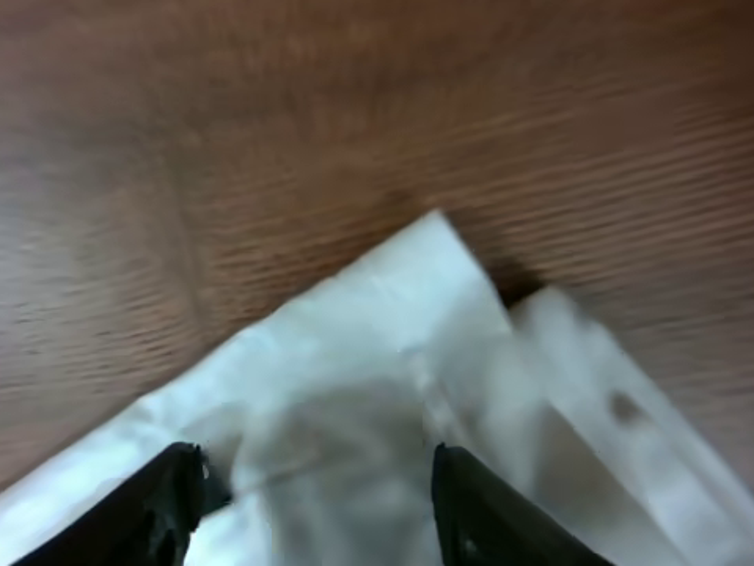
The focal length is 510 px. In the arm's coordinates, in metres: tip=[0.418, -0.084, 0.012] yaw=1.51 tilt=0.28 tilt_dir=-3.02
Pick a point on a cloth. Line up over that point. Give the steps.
Cloth: at (393, 367)
Going straight down, the gripper lands at: (321, 422)
Offset right in the image ≈ 0.015 m
Offset up in the image ≈ 0.014 m
Image right, in the arm's axes = (cos(yaw), sin(yaw)) = (cos(1.51), sin(1.51)) = (0.061, 0.998)
Image up, in the arm's axes = (-sin(yaw), cos(yaw)) = (-0.998, 0.061)
Move = offset right × image right + offset up × image up = 0.015 × (0.061, 0.998) + 0.014 × (-0.998, 0.061) = (-0.013, 0.016) m
New position = tip + move = (0.418, -0.084) + (-0.013, 0.016) = (0.405, -0.068) m
Length of the move = √((-0.013)² + 0.016²) = 0.021 m
Lined up before the move (within 0.02 m)? 0.021 ≥ 0.02, so no
